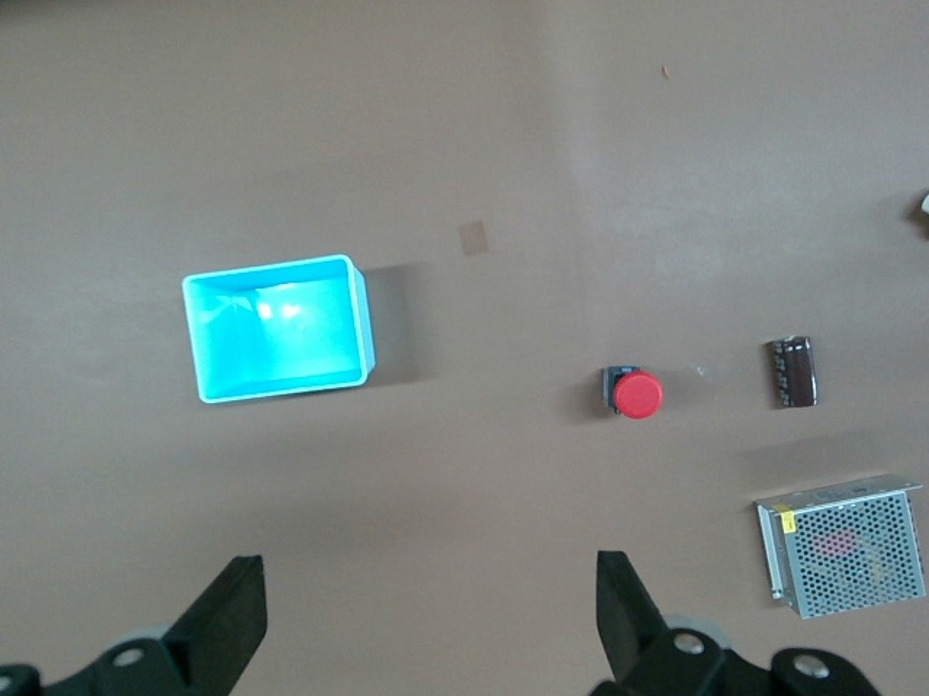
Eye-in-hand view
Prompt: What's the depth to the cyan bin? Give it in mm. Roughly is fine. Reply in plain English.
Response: Looks like 538 millimetres.

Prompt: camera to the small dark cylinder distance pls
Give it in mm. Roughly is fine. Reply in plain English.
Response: The camera is 500 millimetres from the small dark cylinder.

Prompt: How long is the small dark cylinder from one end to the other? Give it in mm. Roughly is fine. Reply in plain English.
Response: It's 63 millimetres long.

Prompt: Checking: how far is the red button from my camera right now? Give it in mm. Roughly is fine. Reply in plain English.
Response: 453 millimetres or so.

